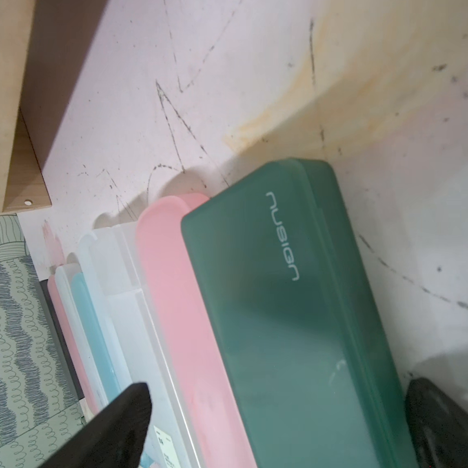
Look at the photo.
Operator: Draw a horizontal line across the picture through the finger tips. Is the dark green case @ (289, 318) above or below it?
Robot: above
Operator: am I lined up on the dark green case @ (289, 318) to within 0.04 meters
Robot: yes
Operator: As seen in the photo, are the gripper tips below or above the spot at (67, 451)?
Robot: above
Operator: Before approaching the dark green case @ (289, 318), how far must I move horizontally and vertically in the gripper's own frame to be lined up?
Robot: right: 0.004 meters / up: 0.026 meters
